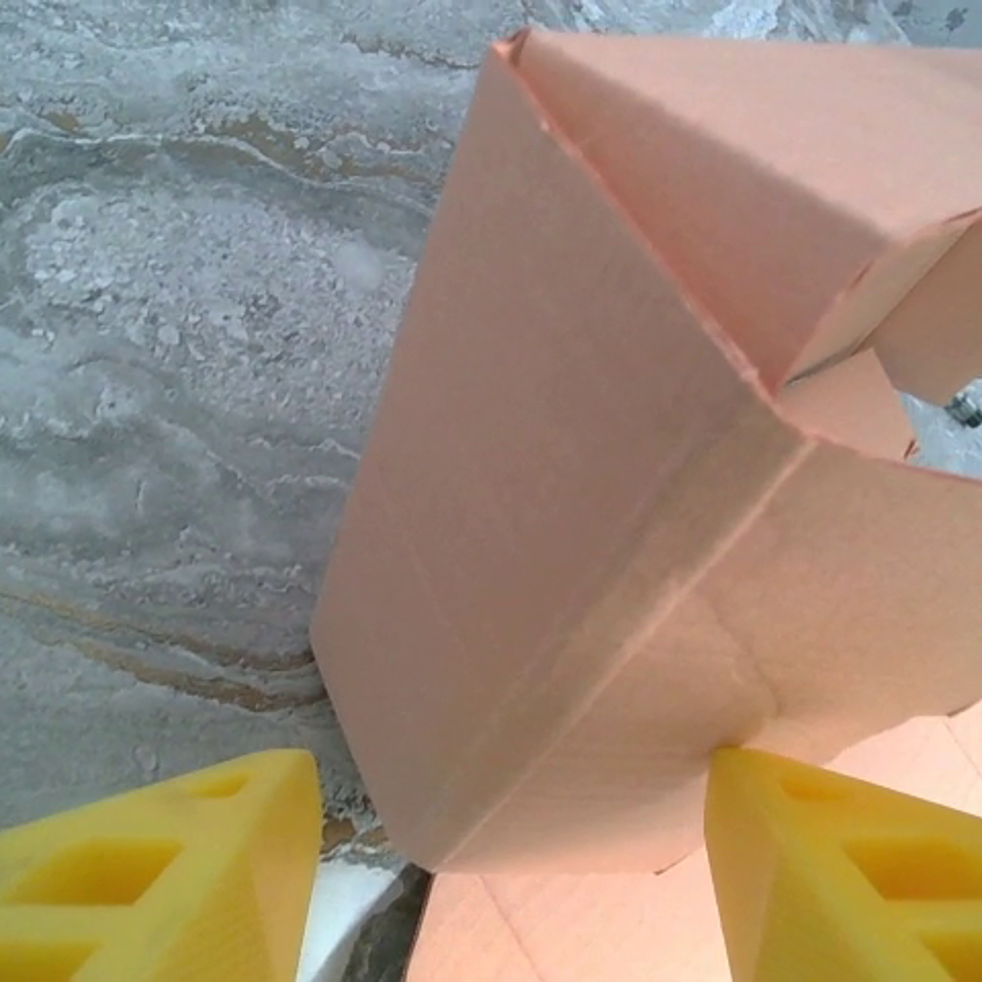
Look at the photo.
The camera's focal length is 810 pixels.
| gripper-frame in-plane end effector move to the paper box at [643, 541] | 1.0 cm to the right; 4.1 cm up |
